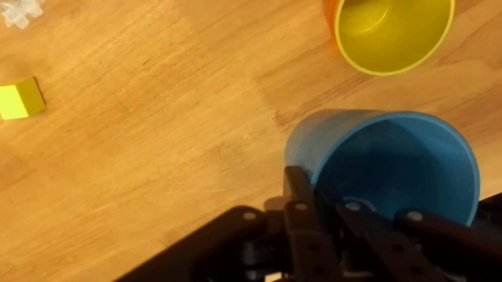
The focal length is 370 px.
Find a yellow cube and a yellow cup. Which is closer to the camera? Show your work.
Yellow cube: pixel (17, 98), depth: about 36.6 cm
Yellow cup: pixel (388, 1), depth: about 30.8 cm
Depths: 30.8 < 36.6
Closer to the camera: yellow cup
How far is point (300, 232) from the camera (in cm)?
10.5
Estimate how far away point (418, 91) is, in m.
0.379
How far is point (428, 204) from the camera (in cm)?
18.4
